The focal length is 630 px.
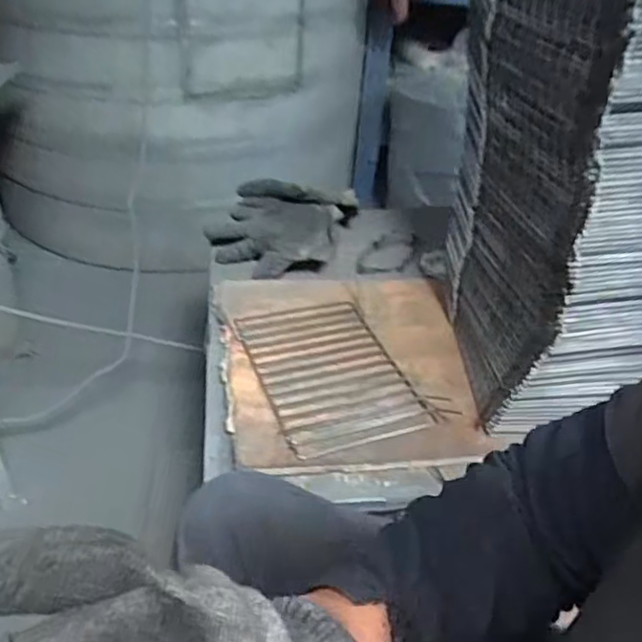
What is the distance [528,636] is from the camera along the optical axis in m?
0.342

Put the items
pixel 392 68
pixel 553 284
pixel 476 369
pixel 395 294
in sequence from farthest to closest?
pixel 392 68
pixel 395 294
pixel 476 369
pixel 553 284

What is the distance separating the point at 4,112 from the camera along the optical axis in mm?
1615

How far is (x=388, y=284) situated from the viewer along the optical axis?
1.040 m

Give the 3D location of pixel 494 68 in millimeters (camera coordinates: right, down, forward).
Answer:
(218, -317, 788)

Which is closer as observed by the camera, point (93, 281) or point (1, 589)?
point (1, 589)

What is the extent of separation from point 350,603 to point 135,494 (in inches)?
44.18

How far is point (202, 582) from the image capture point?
0.867 feet

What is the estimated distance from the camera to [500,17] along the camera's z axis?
763mm

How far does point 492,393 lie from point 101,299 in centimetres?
146.9

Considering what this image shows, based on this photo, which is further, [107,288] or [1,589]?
[107,288]

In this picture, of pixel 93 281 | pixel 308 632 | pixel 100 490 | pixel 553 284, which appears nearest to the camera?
pixel 308 632

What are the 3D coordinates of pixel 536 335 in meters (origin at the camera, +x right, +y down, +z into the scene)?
(0.251, 0.017, 0.731)

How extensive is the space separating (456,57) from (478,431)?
2.092 metres

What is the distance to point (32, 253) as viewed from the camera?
1.836 m

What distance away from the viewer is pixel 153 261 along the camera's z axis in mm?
1746

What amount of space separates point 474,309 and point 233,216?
466mm

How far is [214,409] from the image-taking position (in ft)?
2.547

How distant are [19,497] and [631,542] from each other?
3.816ft

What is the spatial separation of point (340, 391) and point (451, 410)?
5.61 inches

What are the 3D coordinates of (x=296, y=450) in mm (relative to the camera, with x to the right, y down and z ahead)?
(-28, 150, 727)

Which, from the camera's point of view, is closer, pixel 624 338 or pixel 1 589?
pixel 1 589

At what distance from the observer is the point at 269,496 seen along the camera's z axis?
0.593 m
